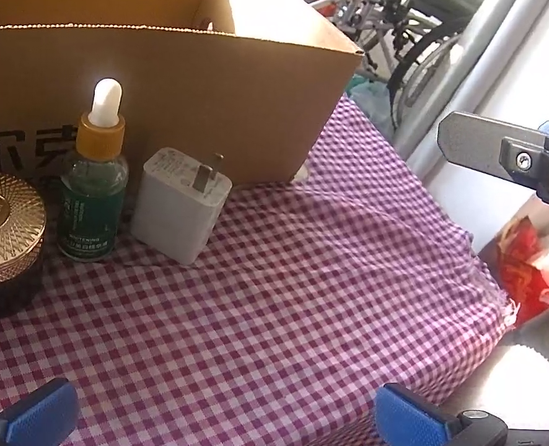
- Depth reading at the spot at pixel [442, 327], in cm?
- ~28 cm
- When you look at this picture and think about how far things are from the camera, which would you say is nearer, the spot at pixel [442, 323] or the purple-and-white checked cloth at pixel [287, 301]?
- the purple-and-white checked cloth at pixel [287, 301]
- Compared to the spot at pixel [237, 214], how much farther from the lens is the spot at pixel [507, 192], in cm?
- ~78 cm
